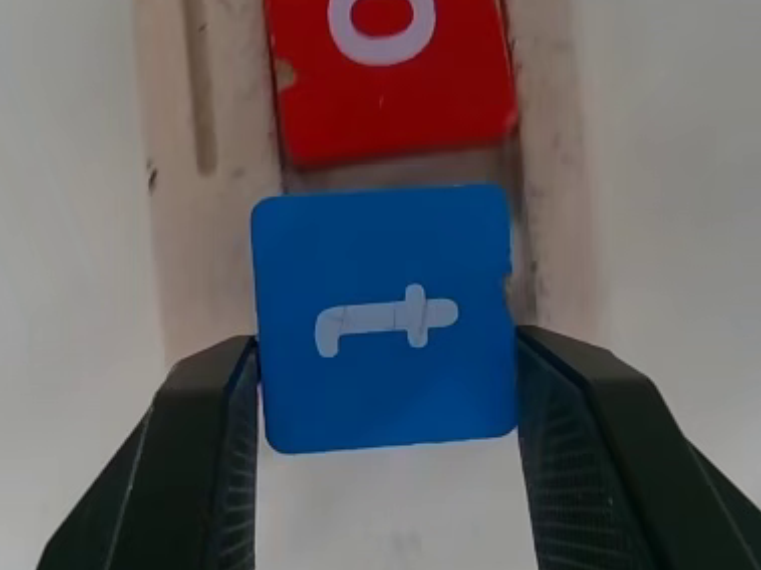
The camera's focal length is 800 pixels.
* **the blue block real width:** 2.9cm
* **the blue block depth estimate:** 9.3cm
